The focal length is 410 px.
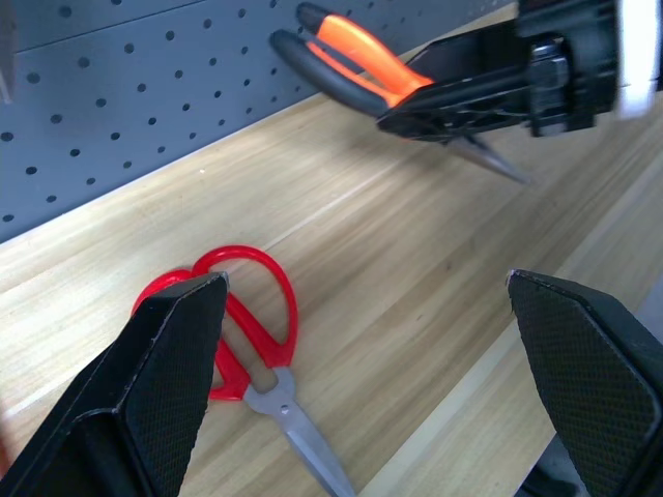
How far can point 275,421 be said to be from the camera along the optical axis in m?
0.210

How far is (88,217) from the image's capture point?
0.846 feet

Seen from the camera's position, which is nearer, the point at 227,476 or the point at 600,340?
the point at 600,340

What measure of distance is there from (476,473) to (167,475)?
0.189 meters

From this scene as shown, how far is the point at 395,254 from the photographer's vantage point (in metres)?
0.279

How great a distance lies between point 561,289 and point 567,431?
2.8 cm

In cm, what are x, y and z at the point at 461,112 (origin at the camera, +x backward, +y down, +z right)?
(-18.3, -6.2, 5.9)

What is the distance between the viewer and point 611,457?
2.58 inches

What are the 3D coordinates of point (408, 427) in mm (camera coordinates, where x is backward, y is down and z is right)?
(-219, 96, 42)

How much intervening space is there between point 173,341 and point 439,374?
19.6 centimetres

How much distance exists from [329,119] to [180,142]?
4.79 inches

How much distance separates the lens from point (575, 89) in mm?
151

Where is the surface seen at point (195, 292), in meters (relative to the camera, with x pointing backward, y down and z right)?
(-0.085, 0.009, -0.028)

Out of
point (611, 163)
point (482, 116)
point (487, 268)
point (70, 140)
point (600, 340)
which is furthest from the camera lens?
point (611, 163)

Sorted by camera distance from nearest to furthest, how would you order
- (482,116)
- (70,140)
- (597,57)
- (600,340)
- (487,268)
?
1. (600,340)
2. (597,57)
3. (482,116)
4. (70,140)
5. (487,268)

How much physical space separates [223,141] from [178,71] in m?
0.066

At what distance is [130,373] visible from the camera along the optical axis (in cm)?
6.2

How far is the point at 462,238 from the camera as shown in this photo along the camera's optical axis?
293mm

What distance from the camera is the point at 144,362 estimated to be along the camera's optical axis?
0.211 ft

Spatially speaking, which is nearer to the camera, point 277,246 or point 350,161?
point 277,246

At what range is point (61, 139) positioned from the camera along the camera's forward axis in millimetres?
228

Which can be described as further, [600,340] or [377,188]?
[377,188]

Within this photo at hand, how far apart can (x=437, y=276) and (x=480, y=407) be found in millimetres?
85
